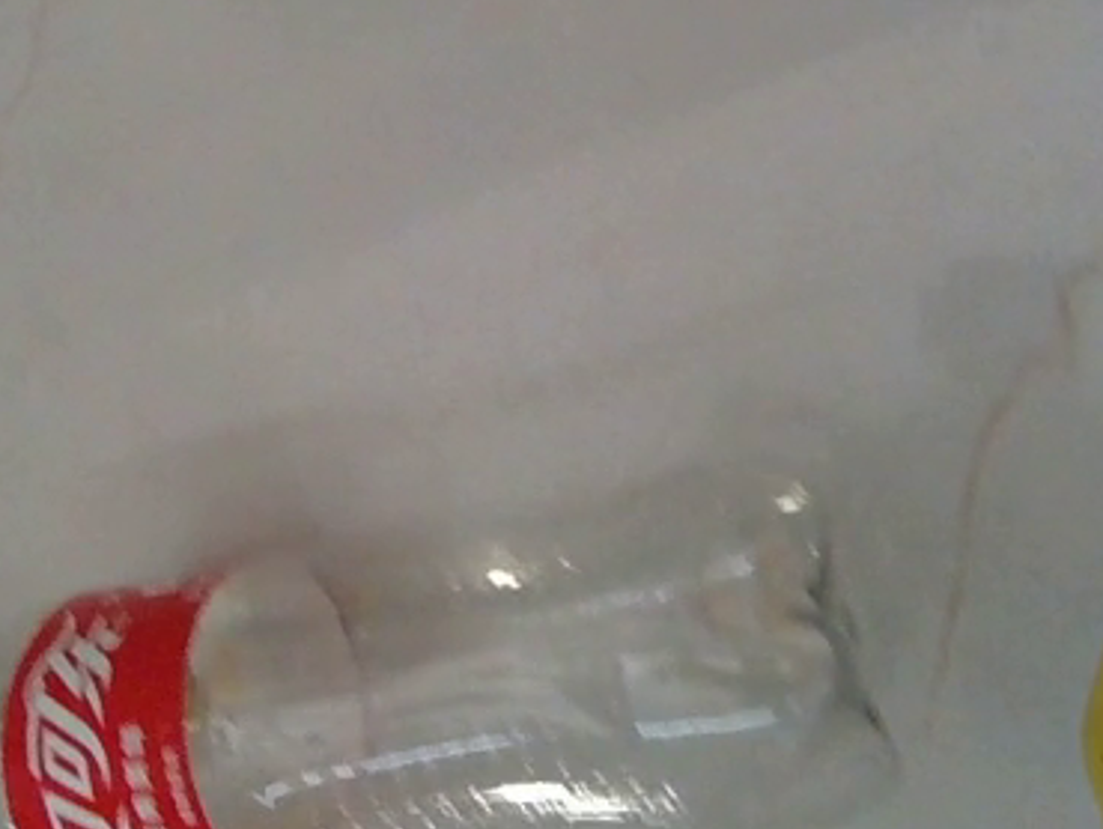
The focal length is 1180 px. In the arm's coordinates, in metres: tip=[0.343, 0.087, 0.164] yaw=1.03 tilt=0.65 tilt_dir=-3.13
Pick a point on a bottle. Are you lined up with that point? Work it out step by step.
Bottle: at (633, 660)
Spot straight below the gripper: (787, 480)
Gap right in the image: about -0.032 m
Gap up in the image: about -0.039 m
Image right, in the arm's axes = (cos(yaw), sin(yaw)) = (cos(1.03), sin(1.03)) = (0.515, 0.857)
Image up, in the arm's axes = (-sin(yaw), cos(yaw)) = (-0.857, 0.515)
Move = gap right * image right + gap up * image up = -0.032 * (0.515, 0.857) + (-0.039) * (-0.857, 0.515) = (0.017, -0.048) m
Goal = tip + move = (0.343, 0.087) + (0.017, -0.048) = (0.360, 0.039) m
Length of the move = sqrt(0.017^2 + (-0.048)^2) = 0.051 m
Lined up (within 0.02 m)? 0.051 >= 0.02, so no
